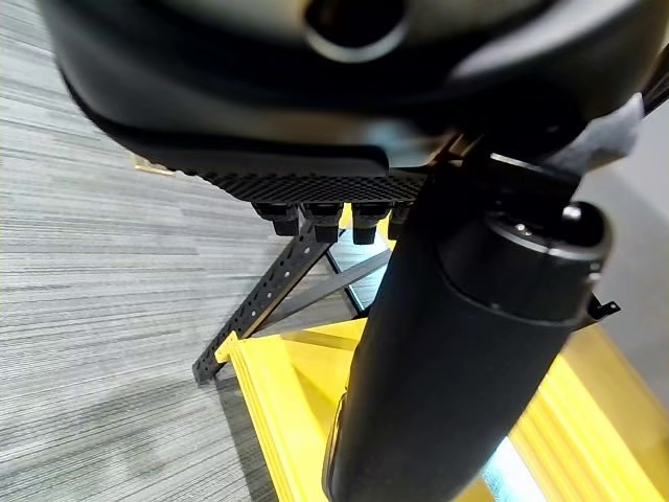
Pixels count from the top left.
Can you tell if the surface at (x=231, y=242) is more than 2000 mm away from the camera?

no

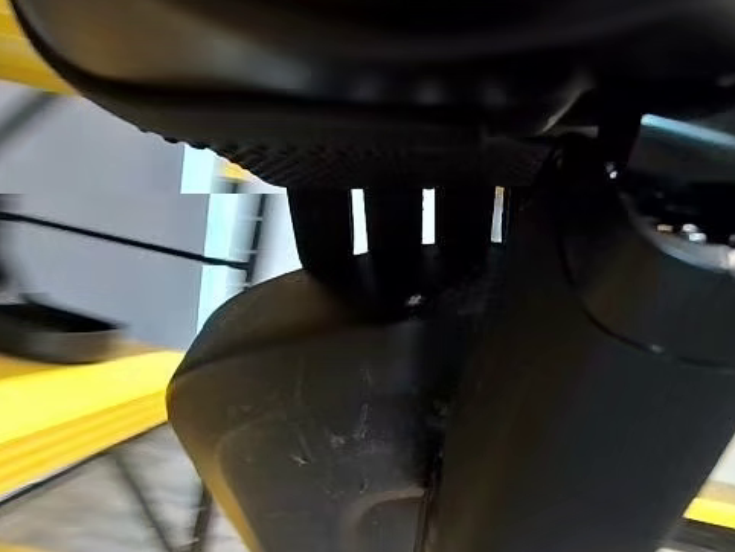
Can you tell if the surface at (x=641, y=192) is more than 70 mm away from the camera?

no

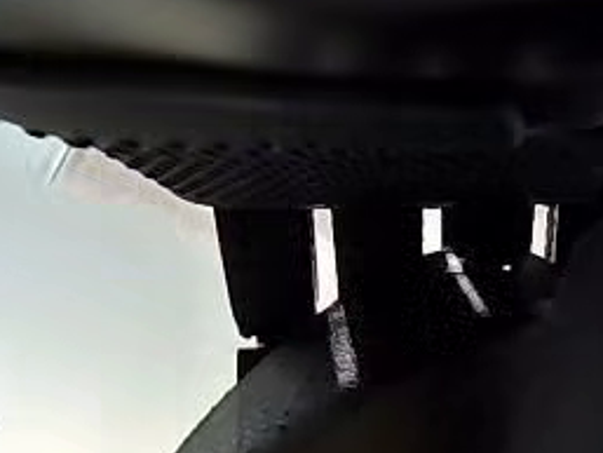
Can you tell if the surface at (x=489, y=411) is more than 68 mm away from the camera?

yes

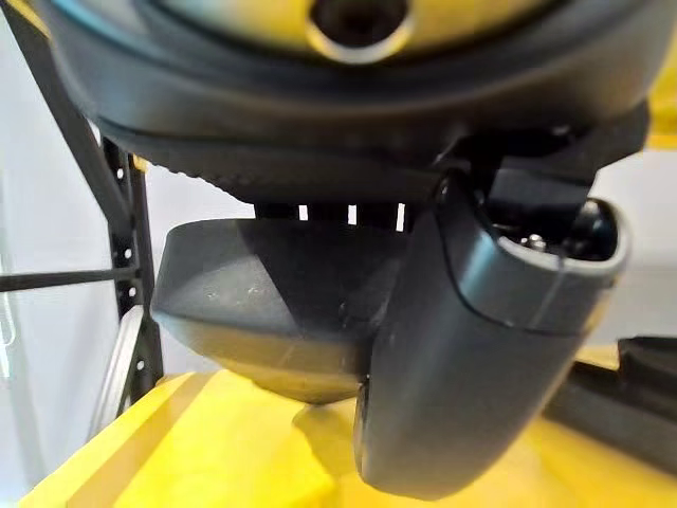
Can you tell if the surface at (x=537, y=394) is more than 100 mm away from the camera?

no

